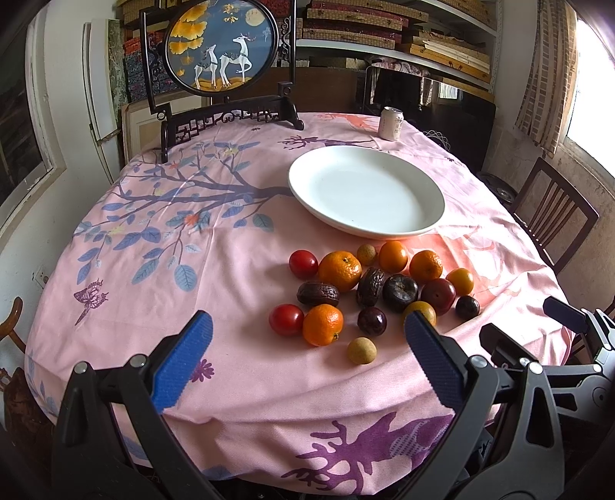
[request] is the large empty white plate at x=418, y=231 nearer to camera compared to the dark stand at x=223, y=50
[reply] Yes.
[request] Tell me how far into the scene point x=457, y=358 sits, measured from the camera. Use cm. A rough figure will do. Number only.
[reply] 7
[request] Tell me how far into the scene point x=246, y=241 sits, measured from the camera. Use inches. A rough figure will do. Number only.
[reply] 12
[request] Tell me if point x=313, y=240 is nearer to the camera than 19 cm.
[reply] No.
